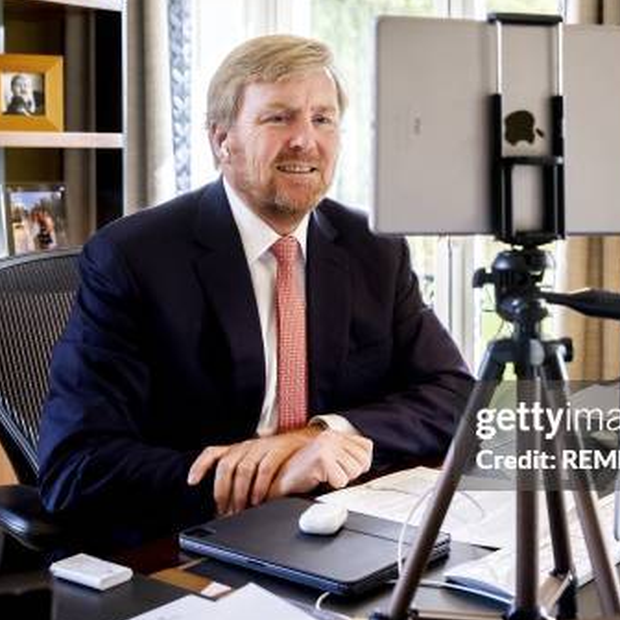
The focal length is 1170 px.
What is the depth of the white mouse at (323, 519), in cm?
132.2
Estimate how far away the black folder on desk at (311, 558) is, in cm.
128.0
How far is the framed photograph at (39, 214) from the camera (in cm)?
333.7
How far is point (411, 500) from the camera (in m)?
1.494
